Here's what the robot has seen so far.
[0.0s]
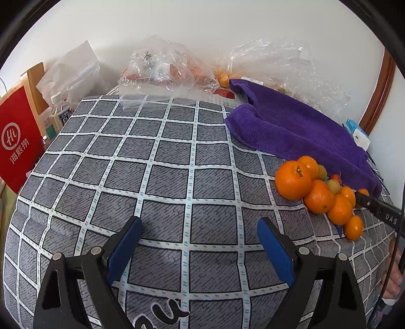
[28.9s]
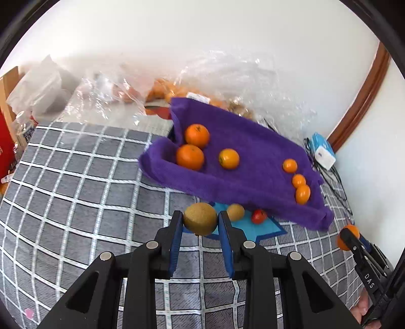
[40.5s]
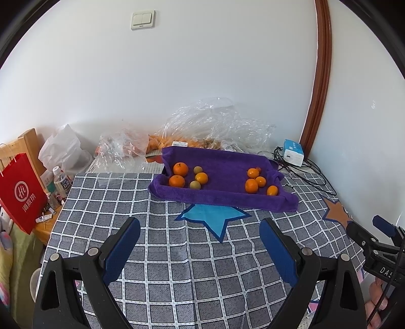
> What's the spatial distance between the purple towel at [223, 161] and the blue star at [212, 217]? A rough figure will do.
About 24 cm.
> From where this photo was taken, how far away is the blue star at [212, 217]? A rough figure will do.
About 33 cm.
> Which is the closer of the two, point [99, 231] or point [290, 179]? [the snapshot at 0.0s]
Point [99, 231].
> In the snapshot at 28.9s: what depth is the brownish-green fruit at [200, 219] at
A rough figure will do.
About 11 cm.
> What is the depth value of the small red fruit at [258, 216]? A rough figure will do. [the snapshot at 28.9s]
About 20 cm.
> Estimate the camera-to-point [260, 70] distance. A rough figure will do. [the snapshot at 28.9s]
About 35 cm.
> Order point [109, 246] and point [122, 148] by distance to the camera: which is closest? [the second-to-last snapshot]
Point [109, 246].
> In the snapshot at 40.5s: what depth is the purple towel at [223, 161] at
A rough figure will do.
About 52 cm.
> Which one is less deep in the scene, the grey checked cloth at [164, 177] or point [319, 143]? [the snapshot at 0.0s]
The grey checked cloth at [164, 177].
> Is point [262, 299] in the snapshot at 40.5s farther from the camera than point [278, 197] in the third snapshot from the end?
Yes.
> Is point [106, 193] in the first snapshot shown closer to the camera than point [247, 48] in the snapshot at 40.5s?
Yes.
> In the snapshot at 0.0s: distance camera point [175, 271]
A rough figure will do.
About 9 cm.
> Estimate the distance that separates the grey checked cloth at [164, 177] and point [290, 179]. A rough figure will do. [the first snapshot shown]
About 12 cm.
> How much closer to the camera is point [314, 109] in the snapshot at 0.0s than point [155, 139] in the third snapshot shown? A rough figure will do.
28 cm.
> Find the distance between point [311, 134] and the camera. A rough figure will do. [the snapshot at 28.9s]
About 52 cm.
